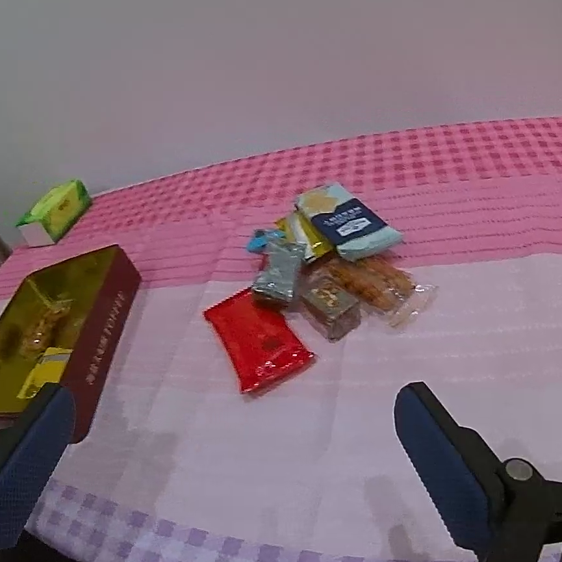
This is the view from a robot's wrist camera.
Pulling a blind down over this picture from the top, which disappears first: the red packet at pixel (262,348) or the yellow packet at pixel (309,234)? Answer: The yellow packet.
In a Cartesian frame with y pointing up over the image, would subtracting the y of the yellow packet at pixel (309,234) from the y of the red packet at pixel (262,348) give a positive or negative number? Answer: Negative.
